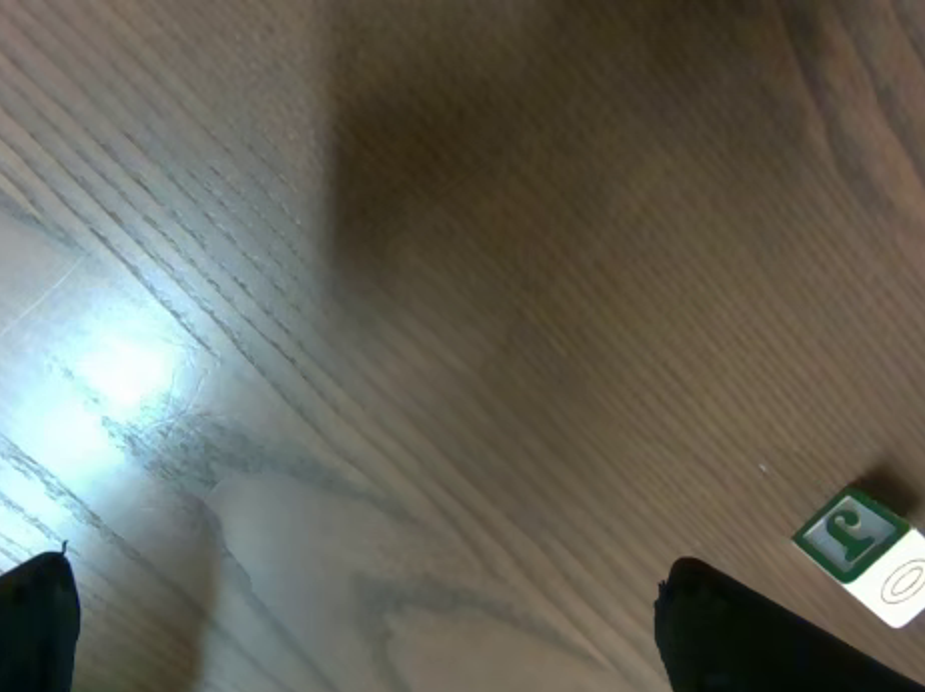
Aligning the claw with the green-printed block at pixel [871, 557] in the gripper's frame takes 176 mm right and 88 mm down.
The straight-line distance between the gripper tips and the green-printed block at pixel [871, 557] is 221 mm.
